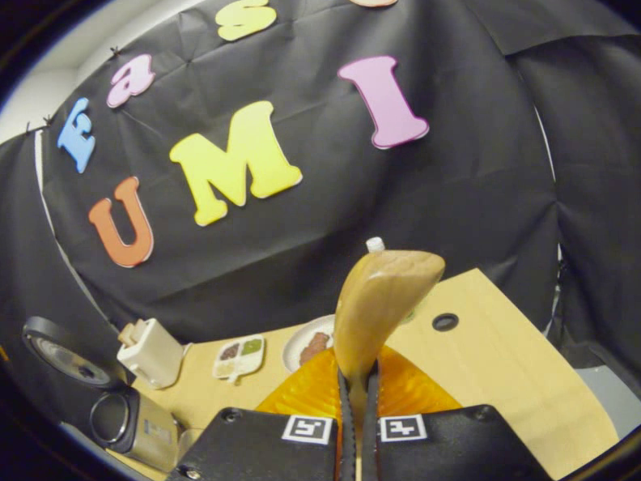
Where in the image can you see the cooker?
(133, 427)

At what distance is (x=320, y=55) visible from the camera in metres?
0.564

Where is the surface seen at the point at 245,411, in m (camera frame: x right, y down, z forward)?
(-0.028, 0.066, 0.068)

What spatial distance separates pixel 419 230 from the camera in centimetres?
68.8

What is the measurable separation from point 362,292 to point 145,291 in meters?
0.967

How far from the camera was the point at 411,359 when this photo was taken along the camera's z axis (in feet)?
1.314

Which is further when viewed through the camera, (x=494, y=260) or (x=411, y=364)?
(x=494, y=260)

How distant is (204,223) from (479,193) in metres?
0.817

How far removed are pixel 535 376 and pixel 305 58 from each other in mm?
965

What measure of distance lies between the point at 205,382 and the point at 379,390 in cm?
66.8

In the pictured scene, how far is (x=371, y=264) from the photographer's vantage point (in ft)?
0.299

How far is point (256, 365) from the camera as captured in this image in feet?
1.765

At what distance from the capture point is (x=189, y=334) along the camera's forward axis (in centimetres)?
83.0

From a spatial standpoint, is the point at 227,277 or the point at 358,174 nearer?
the point at 358,174

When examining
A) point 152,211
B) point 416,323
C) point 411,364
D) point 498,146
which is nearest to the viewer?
point 411,364

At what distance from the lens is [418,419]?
5.9 centimetres

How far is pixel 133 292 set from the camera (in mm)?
761

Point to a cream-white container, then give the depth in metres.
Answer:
(151, 351), 0.543 metres

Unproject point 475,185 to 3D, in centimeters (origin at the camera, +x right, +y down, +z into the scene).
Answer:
(43.3, -17.9, 62.5)
